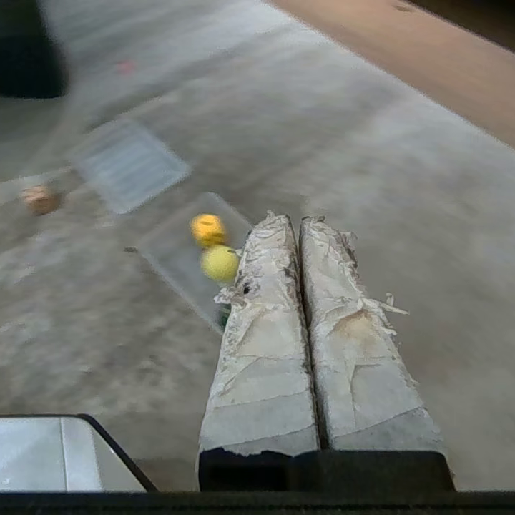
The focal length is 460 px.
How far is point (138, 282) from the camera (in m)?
0.878
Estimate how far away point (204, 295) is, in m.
0.849
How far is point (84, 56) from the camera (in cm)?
138.1
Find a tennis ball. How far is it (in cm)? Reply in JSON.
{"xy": [220, 258], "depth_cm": 82.4}
